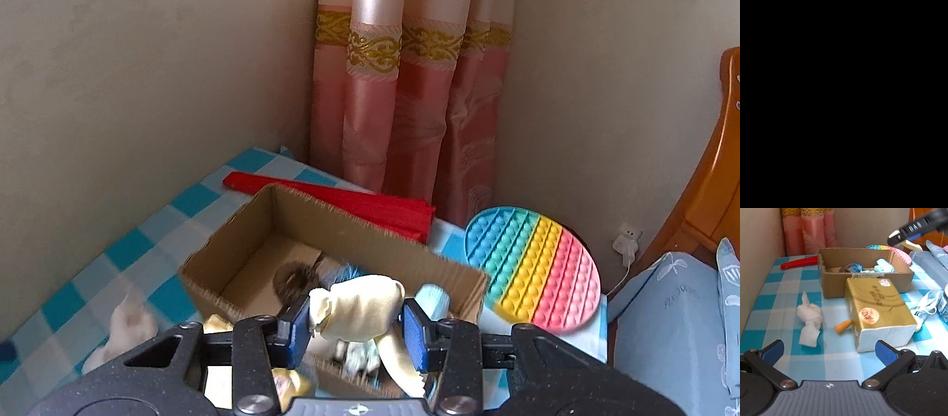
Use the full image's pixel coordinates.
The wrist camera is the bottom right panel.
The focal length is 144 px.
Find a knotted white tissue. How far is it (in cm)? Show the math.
Pixel: (810, 320)
Opposite edges: (800, 320), (822, 318)
Size in the image = √((822 − 800)² + (320 − 318)²) = 22 px
Physical size ≈ 4.0 cm
Distance = focal length × physical size / size in the image = 144 × 4.0 / 22 = 26.2 cm
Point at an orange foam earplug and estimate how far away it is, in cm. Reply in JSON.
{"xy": [842, 327], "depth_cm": 24.5}
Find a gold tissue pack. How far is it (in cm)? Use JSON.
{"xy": [877, 309], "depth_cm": 21.0}
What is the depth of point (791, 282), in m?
0.377
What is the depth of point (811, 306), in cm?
27.0
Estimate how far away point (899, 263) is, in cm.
35.9
